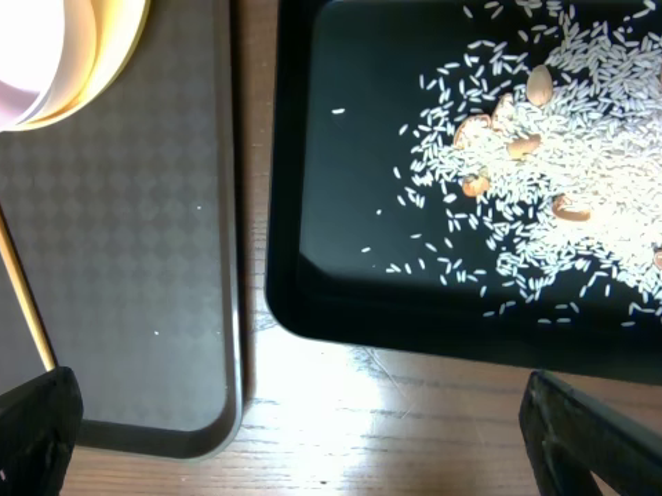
How much farther from the viewer is the point at (250, 473) than the point at (246, 175)? Use centimeters. Roughly is fine. Return JSON. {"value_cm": 5}
is the camera less than 62 centimetres away from the point at (397, 296)
Return JSON. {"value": true}
If I'm looking through this camera, how far away is the point at (149, 164)? Use centimeters. Roughly is fine. Return JSON. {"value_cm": 26}
How far from the point at (397, 296) is the point at (149, 164)? Use centimeters. Roughly is fine. Return JSON. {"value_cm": 17}
Looking at this photo, what's the depth of the point at (331, 121)? Use centimeters. Roughly is fine. Return JSON. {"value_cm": 25}
What depth would a depth sensor at the camera report for the point at (648, 398)? Use centimeters. Roughly is fine. Return JSON. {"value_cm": 27}
Distance from the point at (648, 398) to the point at (585, 387)? Use centimeters. Roughly is fine. Return JSON. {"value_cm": 3}
